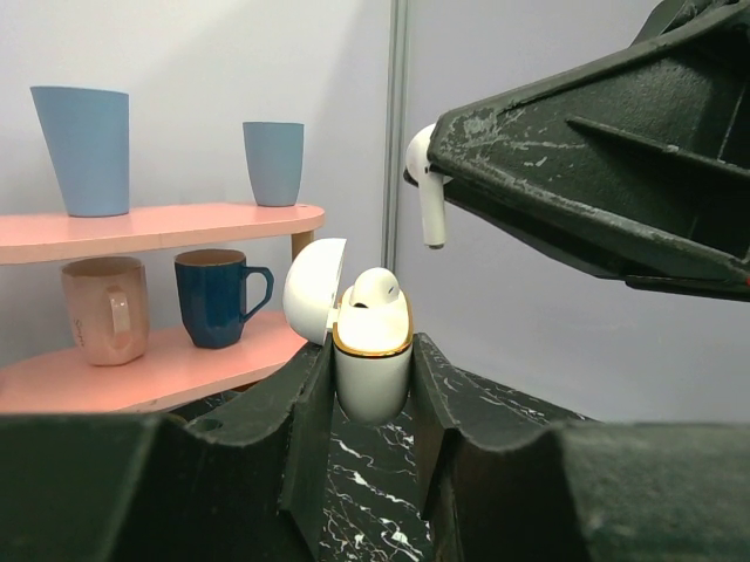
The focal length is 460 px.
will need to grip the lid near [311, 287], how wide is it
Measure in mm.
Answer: Something like 14 mm.
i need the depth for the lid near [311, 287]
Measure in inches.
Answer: Around 4.8 in.
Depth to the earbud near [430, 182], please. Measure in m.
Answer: It's 0.113 m away.
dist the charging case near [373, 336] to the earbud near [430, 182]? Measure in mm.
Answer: About 42 mm apart.
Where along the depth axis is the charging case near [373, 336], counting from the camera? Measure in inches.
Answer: It's 4.7 in away.
